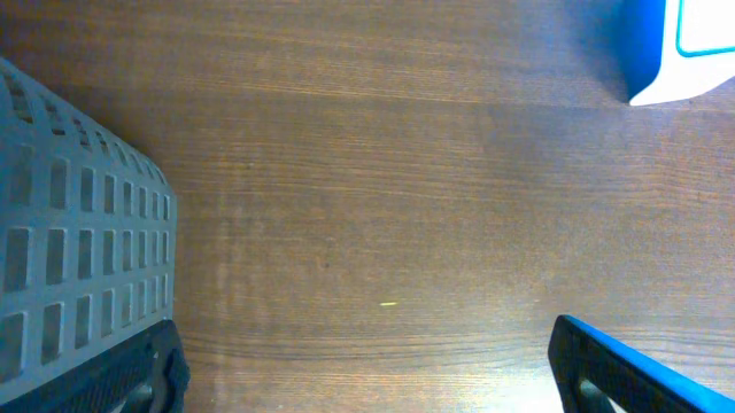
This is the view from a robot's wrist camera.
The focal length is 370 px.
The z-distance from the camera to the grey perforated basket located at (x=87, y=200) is 8 in.
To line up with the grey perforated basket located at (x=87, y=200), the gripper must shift left.
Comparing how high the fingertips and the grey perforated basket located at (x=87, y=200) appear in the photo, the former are lower.
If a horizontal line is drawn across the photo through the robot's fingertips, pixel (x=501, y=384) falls below it.
